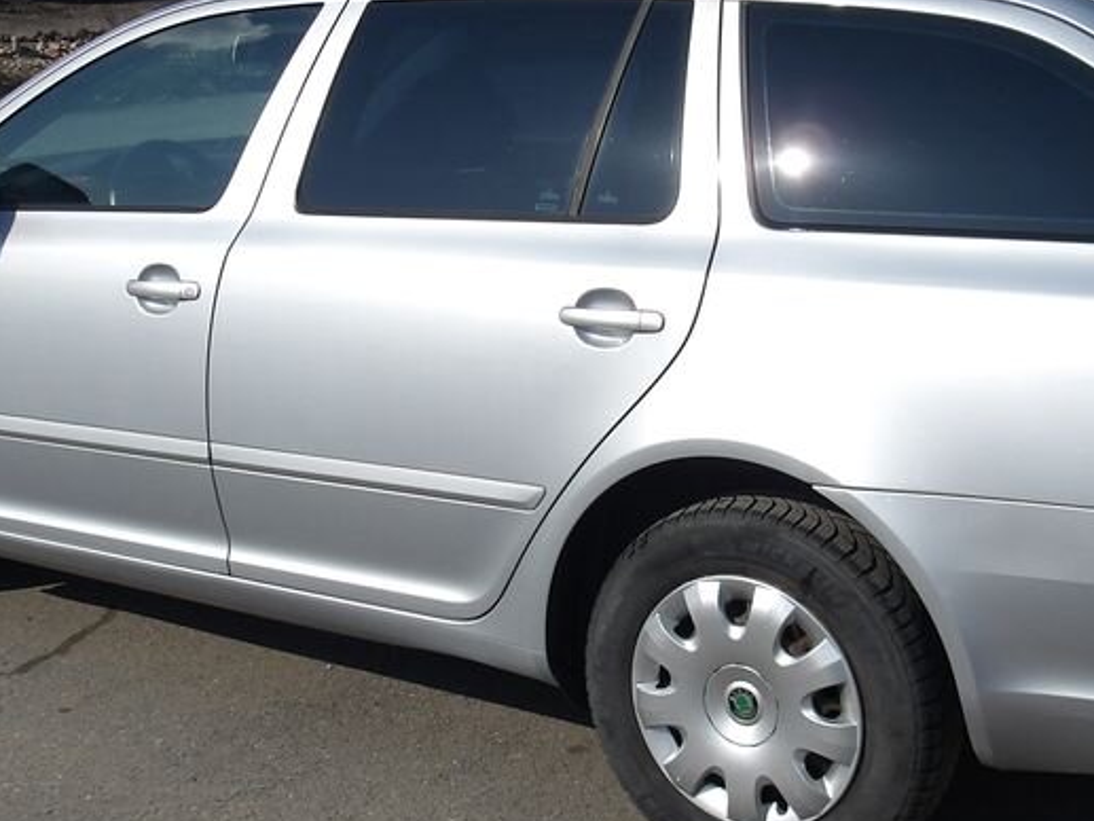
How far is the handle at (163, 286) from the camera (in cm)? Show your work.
Endpoints: (126, 285), (200, 288)
Actual span ≈ 13.7 cm
Span in the image = √((200 − 126)² + (288 − 285)²) = 74 px
Focal length ≈ 1690 px
Distance = focal length × actual span / span in the image = 1690 × 13.7 / 74 = 312.9 cm
